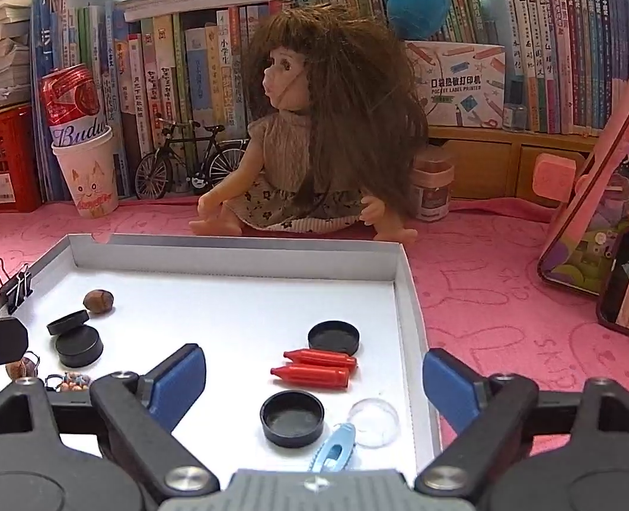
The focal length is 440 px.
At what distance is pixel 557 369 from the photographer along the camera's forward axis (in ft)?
0.83

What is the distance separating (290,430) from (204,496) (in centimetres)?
17.5

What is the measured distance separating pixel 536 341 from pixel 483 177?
0.25 m

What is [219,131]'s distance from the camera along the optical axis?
0.52 meters

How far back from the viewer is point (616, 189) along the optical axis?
11.19 inches

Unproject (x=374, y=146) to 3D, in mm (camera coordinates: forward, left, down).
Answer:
(369, -51, -94)

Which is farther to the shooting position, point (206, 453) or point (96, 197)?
point (96, 197)

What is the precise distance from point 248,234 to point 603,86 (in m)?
0.47

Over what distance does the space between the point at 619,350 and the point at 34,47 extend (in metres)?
0.70

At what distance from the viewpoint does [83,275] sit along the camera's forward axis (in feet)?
1.18

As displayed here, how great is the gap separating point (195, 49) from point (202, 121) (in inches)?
3.63

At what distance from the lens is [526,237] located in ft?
1.39

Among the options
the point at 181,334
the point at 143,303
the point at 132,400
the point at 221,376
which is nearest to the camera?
the point at 132,400

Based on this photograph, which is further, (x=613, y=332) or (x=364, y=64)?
(x=364, y=64)

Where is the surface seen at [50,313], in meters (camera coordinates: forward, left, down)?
(0.308, 0.211, 0.047)

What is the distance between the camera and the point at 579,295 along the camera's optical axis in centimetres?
32.4

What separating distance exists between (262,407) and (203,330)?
94 mm

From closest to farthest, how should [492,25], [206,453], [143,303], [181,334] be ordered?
[206,453]
[181,334]
[143,303]
[492,25]

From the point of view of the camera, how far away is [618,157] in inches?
10.46

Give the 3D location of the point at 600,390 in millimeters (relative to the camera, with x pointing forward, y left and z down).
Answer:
(77, -61, 29)

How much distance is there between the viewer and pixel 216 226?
1.364 ft

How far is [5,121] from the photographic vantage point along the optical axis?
1.512ft

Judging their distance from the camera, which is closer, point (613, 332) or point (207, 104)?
point (613, 332)
